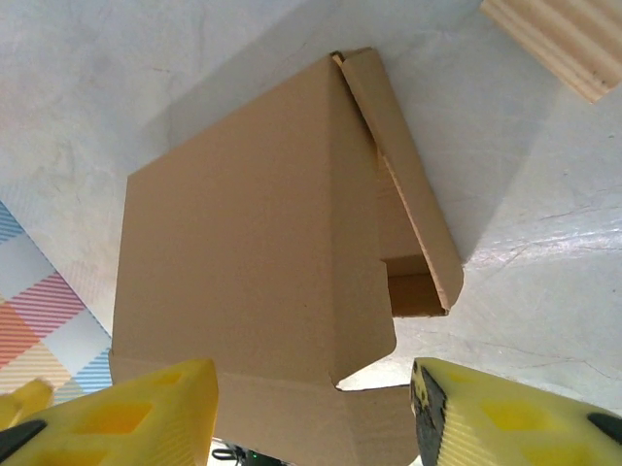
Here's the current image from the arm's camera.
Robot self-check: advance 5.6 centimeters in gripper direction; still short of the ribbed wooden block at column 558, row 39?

yes

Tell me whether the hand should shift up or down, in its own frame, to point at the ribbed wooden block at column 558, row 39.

up

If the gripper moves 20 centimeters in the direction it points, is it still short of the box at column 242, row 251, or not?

no

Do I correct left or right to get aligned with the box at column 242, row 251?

left

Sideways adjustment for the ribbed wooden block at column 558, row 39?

right 9.4 centimeters

